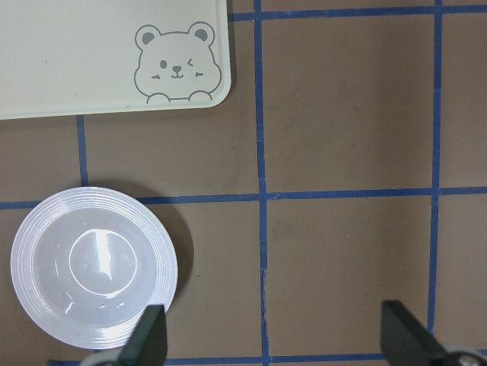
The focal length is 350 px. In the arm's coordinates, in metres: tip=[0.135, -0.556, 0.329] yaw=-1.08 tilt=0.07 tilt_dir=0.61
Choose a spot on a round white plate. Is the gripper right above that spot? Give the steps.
Round white plate: at (93, 257)
Going straight down, the gripper lands at: (256, 214)
Error right in the picture: about -0.230 m
Error up in the picture: about -0.056 m
Picture right, in the arm's axes = (cos(yaw), sin(yaw)) = (cos(-1.08), sin(-1.08)) = (0.471, -0.882)
Picture up, in the arm's axes = (-sin(yaw), cos(yaw)) = (0.882, 0.471)
Move = error right * picture right + error up * picture up = -0.230 * (0.471, -0.882) + (-0.056) * (0.882, 0.471) = (-0.158, 0.176) m
Goal = tip + move = (0.135, -0.556) + (-0.158, 0.176) = (-0.023, -0.380) m
Distance to move = sqrt((-0.158)^2 + 0.176^2) = 0.237 m
Lined up (within 0.02 m)? 0.237 >= 0.02, so no
